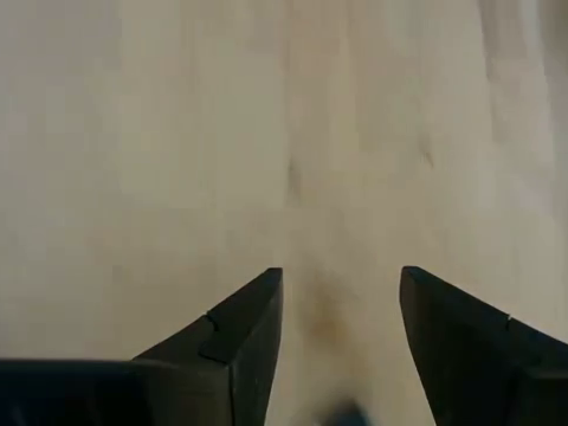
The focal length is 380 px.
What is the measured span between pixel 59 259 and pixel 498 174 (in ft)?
0.91

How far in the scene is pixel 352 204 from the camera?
0.24 metres

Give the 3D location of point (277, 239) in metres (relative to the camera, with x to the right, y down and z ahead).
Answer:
(-0.004, 0.016, 0.227)

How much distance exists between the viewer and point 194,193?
0.22 m

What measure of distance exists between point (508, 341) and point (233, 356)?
0.04m

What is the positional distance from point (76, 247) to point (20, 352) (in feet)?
0.19

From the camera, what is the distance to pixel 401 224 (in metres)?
0.24

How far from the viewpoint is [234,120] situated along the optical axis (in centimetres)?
23.5

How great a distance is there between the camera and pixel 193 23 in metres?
0.24

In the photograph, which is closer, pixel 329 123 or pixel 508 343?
pixel 508 343

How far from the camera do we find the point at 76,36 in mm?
227

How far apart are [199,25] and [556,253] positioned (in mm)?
282

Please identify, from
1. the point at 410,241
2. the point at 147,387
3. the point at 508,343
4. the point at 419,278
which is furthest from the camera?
the point at 410,241

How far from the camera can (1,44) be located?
0.22m

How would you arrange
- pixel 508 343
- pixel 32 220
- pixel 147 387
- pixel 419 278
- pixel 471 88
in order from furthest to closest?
pixel 471 88
pixel 32 220
pixel 419 278
pixel 508 343
pixel 147 387

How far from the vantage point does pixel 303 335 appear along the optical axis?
22.0 cm

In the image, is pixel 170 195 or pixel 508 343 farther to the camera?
pixel 170 195

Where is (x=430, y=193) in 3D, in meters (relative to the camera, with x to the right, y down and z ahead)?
(0.096, -0.013, 0.248)

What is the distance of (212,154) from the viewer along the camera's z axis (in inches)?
9.02

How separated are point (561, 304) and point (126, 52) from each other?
323 millimetres

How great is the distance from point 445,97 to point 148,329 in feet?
0.79

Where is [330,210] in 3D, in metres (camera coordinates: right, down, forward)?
(0.029, -0.002, 0.235)
